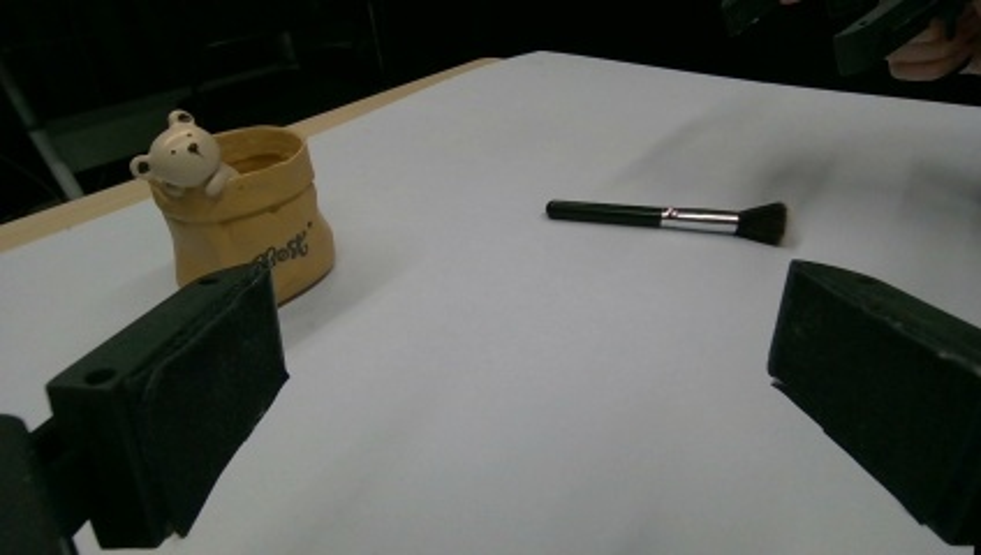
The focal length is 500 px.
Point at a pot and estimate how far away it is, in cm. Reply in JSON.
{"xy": [248, 209], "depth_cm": 23.8}
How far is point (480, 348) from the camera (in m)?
0.245
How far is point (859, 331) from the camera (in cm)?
7.3
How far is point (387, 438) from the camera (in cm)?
20.4
